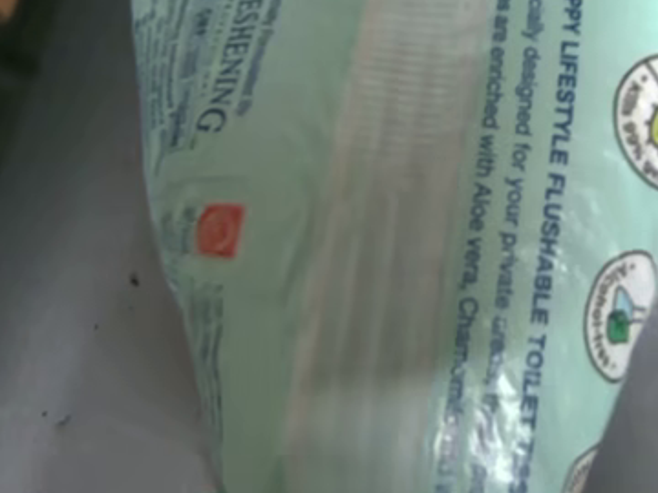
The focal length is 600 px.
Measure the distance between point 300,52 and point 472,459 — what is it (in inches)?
1.94

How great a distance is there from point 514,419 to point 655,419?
47 millimetres

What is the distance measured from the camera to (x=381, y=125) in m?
0.065

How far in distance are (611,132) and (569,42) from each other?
0.011 m

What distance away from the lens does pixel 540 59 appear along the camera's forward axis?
0.062m

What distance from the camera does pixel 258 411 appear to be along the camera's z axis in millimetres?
66

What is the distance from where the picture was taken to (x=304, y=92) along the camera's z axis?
0.069 m

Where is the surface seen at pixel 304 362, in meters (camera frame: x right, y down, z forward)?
(-0.002, 0.013, 0.065)

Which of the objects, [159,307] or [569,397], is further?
[159,307]

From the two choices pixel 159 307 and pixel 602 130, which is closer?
pixel 602 130

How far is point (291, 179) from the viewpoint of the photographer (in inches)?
2.67

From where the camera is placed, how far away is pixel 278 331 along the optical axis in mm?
66

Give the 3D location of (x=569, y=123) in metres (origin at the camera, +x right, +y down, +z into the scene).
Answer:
(0.026, -0.013, 0.061)

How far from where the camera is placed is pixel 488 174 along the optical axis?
0.203ft

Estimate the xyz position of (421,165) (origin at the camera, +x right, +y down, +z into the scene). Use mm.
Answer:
(10, -9, 64)

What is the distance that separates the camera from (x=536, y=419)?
0.059 meters

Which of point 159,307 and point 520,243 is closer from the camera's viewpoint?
point 520,243

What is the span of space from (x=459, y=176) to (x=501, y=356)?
20mm

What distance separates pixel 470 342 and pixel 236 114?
0.038m

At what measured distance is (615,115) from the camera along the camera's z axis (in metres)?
0.062
